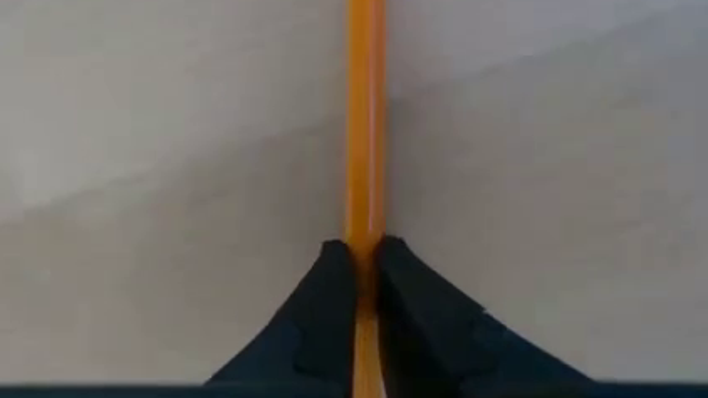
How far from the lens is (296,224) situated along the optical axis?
119mm

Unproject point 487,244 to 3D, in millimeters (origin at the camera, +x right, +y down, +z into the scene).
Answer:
(28, 9, 117)

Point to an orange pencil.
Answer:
(363, 68)

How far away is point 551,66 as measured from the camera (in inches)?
4.35

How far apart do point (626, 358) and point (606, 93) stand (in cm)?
5.5

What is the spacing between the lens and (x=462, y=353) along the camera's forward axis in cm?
6.5

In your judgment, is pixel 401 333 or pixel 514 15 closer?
pixel 401 333

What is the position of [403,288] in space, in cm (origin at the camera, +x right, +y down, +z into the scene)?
(0.7, 1.3, 8.4)

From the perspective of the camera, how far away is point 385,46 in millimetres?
112

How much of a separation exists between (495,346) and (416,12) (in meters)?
0.07

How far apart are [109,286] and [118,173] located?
0.03 m

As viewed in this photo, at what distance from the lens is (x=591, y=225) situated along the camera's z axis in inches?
4.53

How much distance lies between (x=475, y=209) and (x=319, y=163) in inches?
1.34

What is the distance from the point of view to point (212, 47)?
0.11 meters

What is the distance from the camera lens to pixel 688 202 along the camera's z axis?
0.371 ft

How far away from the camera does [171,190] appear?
0.12m
